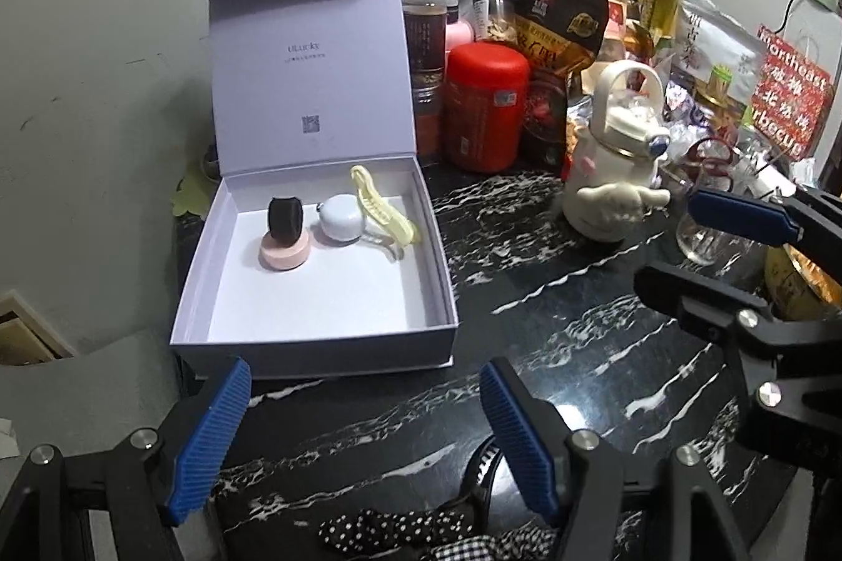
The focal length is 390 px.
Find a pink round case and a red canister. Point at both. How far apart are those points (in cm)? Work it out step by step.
Pink round case: at (286, 252), depth ≈ 37.1 cm
Red canister: at (485, 104), depth ≈ 40.1 cm
Gap in the image plane ≈ 27.4 cm
Depth gap = 40.1 − 37.1 = 3.0 cm
Distance = √(gap in the image plane² + depth gap²) = √(27.4² + 3.0²) = 27.6 cm
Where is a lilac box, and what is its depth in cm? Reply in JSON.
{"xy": [316, 348], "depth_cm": 27.1}
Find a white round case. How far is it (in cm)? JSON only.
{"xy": [343, 224], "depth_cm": 38.3}
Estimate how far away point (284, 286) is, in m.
0.370
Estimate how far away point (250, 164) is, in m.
0.410
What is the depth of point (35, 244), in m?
0.499
